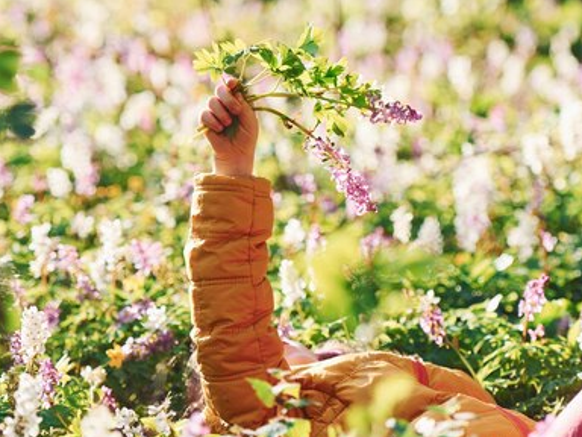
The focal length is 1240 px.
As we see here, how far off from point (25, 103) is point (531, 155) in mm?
3697

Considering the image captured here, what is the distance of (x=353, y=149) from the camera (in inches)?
280

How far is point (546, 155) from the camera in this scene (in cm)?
632

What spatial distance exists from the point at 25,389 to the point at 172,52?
24.3ft

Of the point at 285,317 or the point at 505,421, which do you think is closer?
the point at 505,421

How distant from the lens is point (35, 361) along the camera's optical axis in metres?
3.62

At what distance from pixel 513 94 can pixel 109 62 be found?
2.90m

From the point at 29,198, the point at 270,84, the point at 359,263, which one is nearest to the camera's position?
the point at 359,263

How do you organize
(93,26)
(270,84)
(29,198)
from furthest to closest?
1. (93,26)
2. (270,84)
3. (29,198)

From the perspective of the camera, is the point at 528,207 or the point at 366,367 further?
the point at 528,207

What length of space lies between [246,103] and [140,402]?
1.40m

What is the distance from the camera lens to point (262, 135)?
7.50 metres

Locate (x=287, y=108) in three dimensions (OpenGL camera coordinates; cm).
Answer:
(-2, 71, -800)

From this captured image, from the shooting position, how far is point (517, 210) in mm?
6117

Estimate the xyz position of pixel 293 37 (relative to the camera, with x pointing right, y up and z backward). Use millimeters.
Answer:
(20, 1604, -10989)

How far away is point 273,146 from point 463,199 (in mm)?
1578

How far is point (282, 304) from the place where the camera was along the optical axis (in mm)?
4576

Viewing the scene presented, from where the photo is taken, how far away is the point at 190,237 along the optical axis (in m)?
3.43

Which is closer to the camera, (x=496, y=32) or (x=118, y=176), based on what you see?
(x=118, y=176)

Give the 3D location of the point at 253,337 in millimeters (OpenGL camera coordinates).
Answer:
(-100, -322, -3361)

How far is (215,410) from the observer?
11.0 ft

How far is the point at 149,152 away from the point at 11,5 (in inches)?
177

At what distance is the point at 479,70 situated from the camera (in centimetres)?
993
